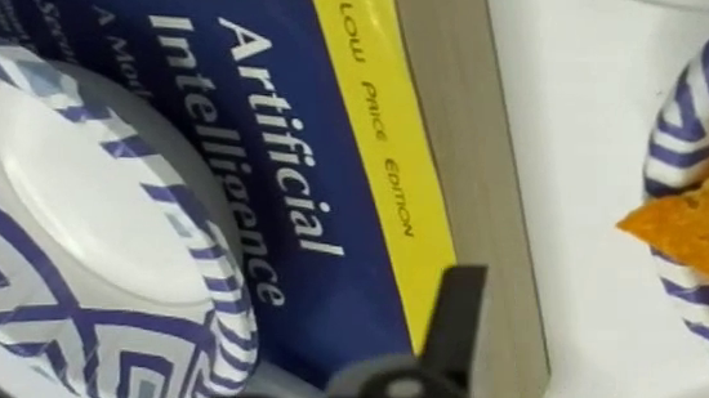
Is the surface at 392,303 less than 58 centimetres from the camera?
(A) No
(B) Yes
B

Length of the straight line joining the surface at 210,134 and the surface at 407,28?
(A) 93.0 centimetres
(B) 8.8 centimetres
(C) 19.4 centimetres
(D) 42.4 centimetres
B

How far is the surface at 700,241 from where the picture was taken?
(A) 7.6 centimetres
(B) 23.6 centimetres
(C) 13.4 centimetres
B

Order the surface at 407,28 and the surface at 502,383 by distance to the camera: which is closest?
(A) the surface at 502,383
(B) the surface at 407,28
B

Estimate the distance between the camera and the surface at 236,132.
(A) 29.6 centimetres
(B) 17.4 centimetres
A

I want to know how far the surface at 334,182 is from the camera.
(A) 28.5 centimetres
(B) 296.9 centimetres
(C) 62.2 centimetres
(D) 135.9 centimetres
A

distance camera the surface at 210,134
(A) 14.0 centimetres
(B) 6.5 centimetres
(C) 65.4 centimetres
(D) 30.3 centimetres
D

